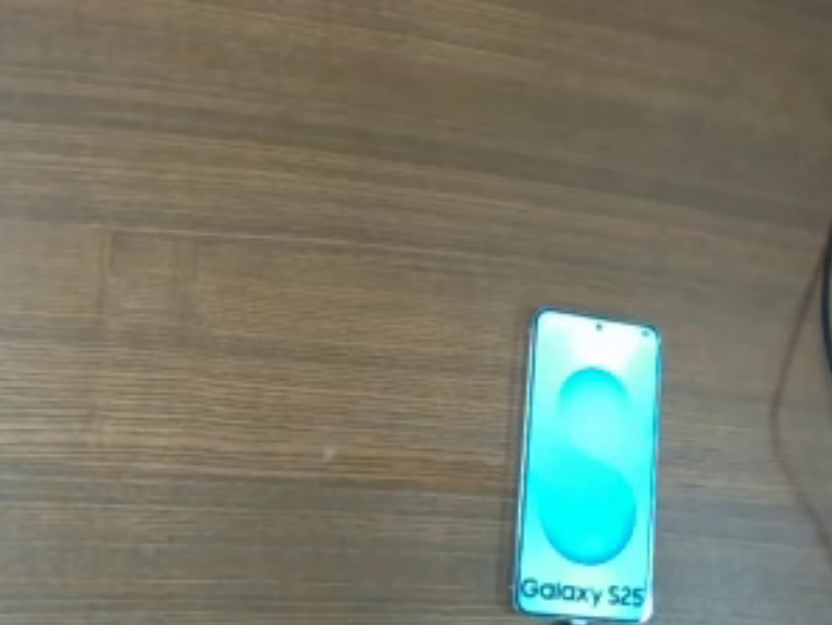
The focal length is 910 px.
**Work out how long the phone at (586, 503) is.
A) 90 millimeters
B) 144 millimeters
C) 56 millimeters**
B) 144 millimeters

